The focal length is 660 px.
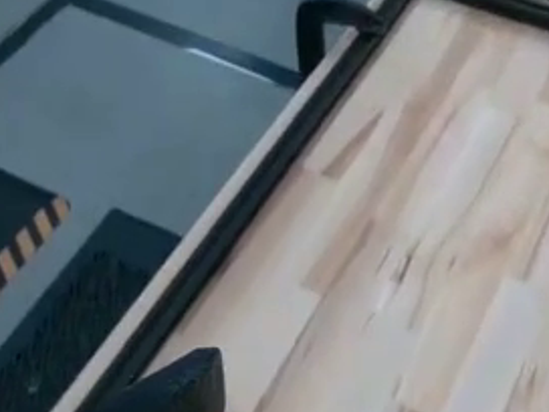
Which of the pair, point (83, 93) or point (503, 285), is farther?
point (83, 93)

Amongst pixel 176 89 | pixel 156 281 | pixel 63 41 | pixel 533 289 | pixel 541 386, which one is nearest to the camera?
pixel 541 386

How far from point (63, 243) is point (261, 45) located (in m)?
0.869

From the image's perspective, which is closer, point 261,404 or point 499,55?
point 261,404

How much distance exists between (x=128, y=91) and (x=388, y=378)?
169.9cm

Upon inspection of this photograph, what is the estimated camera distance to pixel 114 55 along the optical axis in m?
2.164

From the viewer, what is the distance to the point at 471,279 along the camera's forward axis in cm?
55.9

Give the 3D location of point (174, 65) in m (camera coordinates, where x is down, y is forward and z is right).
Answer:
(-0.425, 2.112, -0.297)

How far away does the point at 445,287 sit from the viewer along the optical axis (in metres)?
0.557

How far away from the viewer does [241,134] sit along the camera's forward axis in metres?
1.908

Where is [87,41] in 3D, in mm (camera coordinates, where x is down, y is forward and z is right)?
(-515, 2221, -580)

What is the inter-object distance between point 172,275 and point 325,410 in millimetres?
179

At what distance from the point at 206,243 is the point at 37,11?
1.992 metres

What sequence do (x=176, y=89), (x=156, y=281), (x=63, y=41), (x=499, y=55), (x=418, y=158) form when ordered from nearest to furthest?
(x=156, y=281) < (x=418, y=158) < (x=499, y=55) < (x=176, y=89) < (x=63, y=41)

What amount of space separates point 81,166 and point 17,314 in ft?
1.527

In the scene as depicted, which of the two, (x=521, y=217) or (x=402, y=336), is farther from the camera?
(x=521, y=217)

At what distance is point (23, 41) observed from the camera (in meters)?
2.249

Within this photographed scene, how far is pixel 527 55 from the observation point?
2.355 feet

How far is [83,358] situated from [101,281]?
11.3 centimetres

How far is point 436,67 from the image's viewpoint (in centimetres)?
72.0

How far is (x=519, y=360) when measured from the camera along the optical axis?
1.668ft

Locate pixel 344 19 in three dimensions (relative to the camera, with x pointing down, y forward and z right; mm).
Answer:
(-203, 732, 78)

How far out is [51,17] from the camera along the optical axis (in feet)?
7.572
